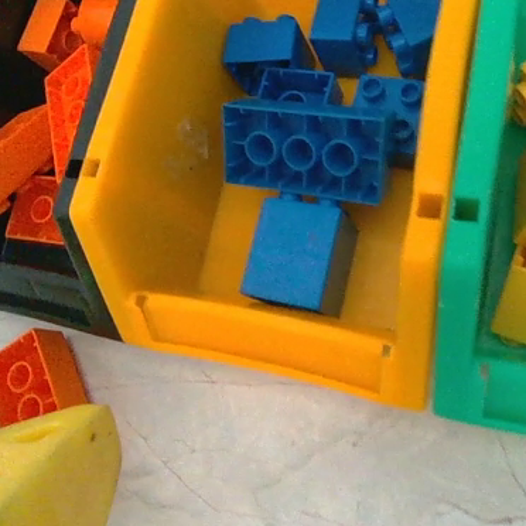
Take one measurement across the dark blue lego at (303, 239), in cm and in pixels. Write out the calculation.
Actual size ≈ 3.9 cm
Opposite edges: (289, 305), (312, 203)
Size in pixels = √((312 - 289)² + (305 - 203)²) = 105 px
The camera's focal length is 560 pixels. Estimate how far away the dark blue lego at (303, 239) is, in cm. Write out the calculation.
Depth = focal length · actual size / size in pixels = 560 · 3.9 / 105 = 20.8 cm
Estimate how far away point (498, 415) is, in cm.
17.0
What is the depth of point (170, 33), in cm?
20.6
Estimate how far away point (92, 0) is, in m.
0.277
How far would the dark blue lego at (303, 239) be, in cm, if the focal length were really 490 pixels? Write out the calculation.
Depth = focal length · actual size / size in pixels = 490 · 3.9 / 105 = 18.2 cm
